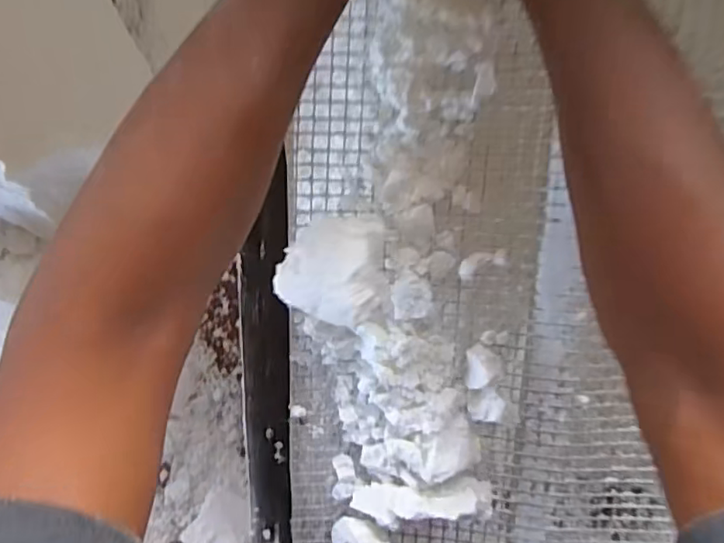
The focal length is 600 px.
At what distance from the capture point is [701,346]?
259 millimetres

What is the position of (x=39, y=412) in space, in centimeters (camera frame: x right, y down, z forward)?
(-11.7, 5.1, 21.1)

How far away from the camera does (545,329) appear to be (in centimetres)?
40.7

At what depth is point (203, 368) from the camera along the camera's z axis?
619mm

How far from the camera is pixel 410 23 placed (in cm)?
35.9

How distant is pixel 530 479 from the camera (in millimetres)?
436

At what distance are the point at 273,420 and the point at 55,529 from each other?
24.1cm

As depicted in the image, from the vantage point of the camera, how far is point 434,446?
1.344 feet

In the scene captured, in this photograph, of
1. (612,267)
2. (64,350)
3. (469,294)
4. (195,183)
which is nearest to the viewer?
(64,350)

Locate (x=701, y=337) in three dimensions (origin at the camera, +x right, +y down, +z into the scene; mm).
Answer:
(143, 28, 259)

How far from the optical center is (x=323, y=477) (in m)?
0.442

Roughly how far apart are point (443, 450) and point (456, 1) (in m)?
0.288

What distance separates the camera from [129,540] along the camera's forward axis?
0.204m

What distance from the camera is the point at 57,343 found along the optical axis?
0.732 feet

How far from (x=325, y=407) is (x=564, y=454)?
172 mm

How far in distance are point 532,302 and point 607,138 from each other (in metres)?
0.145

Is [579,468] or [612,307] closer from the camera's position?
[612,307]

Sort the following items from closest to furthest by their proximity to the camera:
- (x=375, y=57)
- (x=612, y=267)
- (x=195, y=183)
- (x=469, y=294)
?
1. (x=195, y=183)
2. (x=612, y=267)
3. (x=375, y=57)
4. (x=469, y=294)

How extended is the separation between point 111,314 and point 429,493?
0.919 ft

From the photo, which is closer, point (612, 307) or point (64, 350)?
point (64, 350)

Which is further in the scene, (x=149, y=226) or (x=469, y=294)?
(x=469, y=294)

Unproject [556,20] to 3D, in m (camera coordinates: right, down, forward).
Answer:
(0.095, -0.123, 0.296)

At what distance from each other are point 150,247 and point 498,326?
25.3cm
